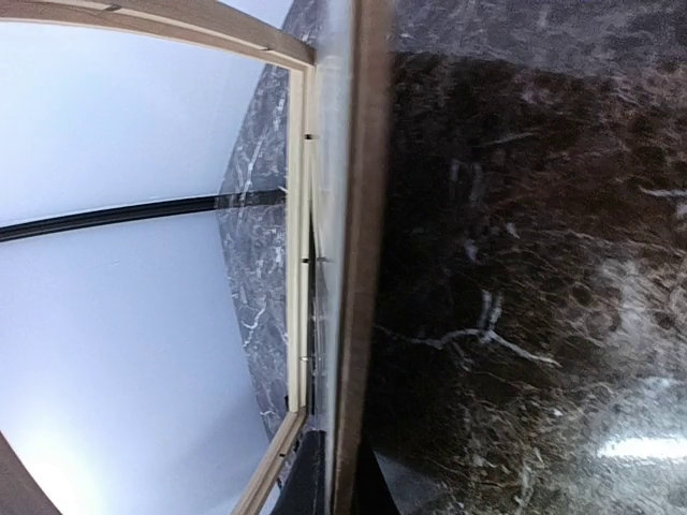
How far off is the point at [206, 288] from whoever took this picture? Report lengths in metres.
Approximately 0.861 metres.
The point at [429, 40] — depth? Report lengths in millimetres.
The camera is 188 millimetres from the point at [429, 40].
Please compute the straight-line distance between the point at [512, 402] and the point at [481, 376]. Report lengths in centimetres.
Straight line: 2.6 centimetres.
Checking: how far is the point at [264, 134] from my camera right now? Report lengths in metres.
I'd say 0.468 metres.
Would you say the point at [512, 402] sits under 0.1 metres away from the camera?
Nope
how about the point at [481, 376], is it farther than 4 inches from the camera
Yep
